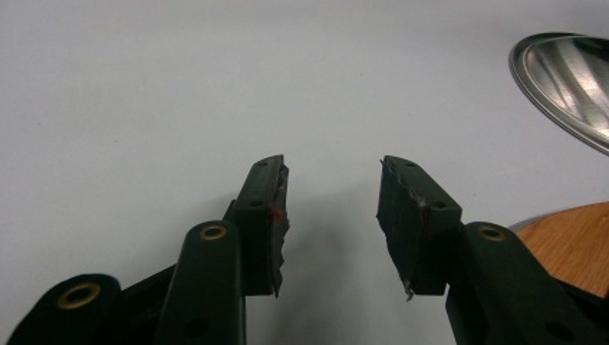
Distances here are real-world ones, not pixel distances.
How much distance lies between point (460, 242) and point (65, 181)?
0.15 m

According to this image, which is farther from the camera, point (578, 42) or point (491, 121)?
point (578, 42)

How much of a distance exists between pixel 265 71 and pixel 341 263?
0.395 feet

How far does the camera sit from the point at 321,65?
7.54 inches

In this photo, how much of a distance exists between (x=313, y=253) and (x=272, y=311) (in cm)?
2.5

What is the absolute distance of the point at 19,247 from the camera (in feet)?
0.36

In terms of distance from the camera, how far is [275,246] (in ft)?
0.24

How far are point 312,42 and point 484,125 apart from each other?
0.12 m

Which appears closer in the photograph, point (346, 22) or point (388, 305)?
point (388, 305)

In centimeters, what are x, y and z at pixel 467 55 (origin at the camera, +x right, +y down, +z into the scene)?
(11.4, -8.0, 21.3)

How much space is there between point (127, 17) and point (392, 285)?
0.23 meters

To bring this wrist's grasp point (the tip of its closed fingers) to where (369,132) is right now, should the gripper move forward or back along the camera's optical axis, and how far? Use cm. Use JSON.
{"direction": "forward", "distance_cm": 4.7}

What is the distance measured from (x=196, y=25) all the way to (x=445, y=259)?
0.21 meters

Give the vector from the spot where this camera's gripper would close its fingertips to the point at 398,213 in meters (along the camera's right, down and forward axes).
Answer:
(0.016, 0.005, -0.027)

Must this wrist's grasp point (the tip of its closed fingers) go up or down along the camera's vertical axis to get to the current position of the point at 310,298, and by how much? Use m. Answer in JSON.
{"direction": "down", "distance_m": 0.037}

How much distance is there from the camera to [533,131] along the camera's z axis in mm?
171

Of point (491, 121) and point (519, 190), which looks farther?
point (491, 121)

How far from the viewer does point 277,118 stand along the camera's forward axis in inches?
6.30

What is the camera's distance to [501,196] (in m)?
0.14

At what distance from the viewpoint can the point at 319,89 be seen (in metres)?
0.18

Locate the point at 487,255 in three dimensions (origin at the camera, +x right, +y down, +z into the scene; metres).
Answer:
(0.037, 0.017, 0.063)

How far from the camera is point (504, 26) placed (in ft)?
0.80

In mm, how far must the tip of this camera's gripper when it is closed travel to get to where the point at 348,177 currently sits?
30

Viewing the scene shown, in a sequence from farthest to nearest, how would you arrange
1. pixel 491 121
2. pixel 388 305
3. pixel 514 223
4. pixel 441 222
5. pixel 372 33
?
1. pixel 372 33
2. pixel 491 121
3. pixel 514 223
4. pixel 388 305
5. pixel 441 222

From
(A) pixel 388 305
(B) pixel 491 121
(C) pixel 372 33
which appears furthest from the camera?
(C) pixel 372 33

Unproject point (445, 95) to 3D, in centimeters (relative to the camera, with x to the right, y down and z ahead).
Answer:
(8.5, -4.5, 18.3)

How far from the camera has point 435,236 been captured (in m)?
0.07
